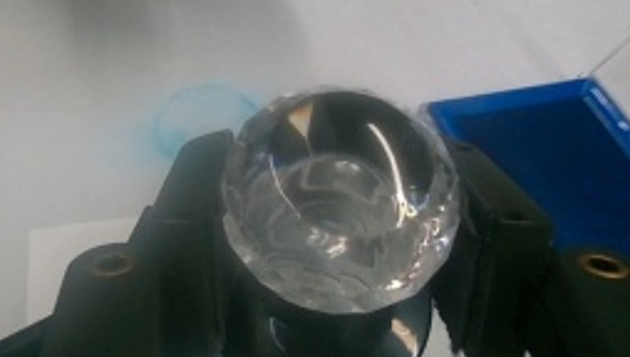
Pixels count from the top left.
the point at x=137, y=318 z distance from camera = 6.0 cm
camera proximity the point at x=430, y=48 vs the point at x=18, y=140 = the point at x=18, y=140
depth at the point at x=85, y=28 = 24.8 cm
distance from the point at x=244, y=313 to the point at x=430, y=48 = 21.4 cm
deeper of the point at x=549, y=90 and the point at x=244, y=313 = the point at x=549, y=90
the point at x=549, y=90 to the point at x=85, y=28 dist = 21.5 cm
